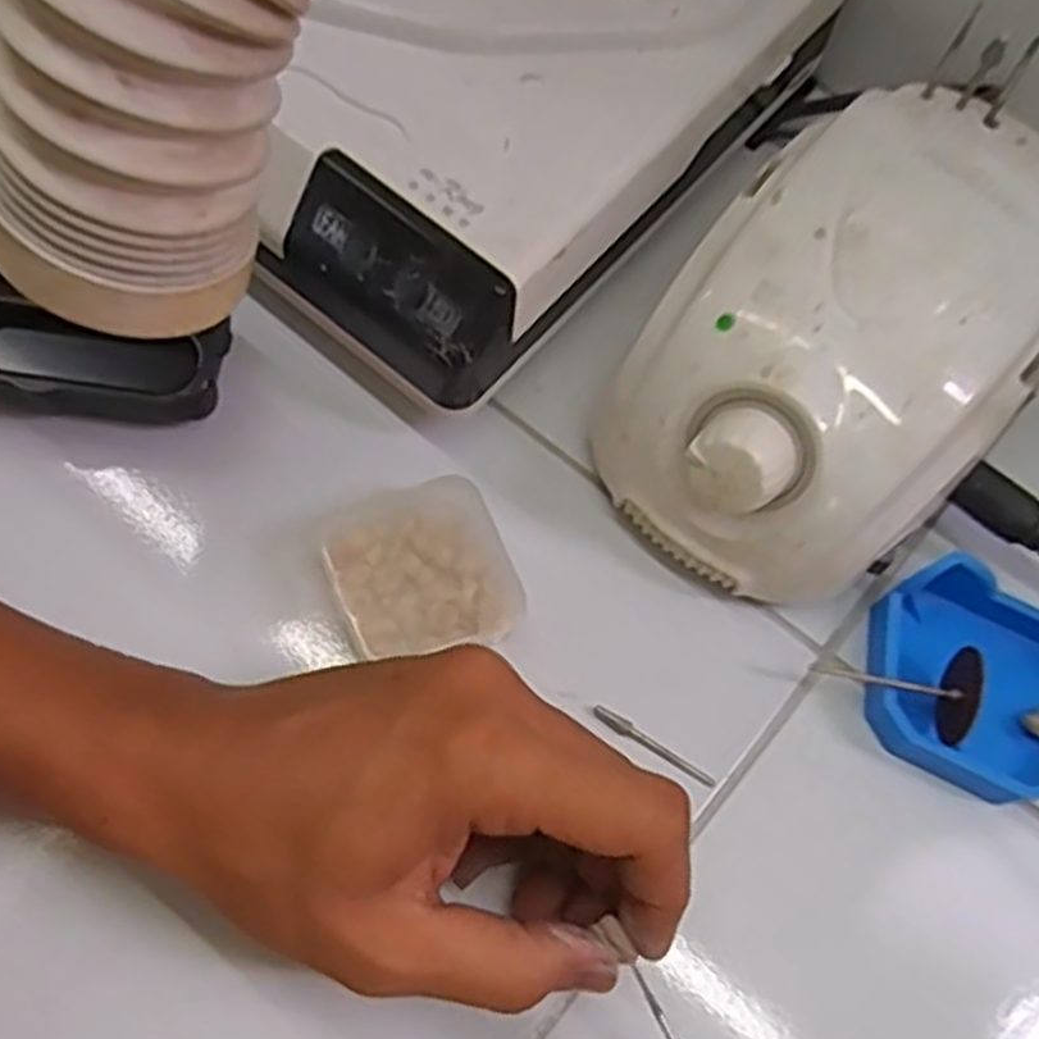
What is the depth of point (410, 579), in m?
0.303
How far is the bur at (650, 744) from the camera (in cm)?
30.6
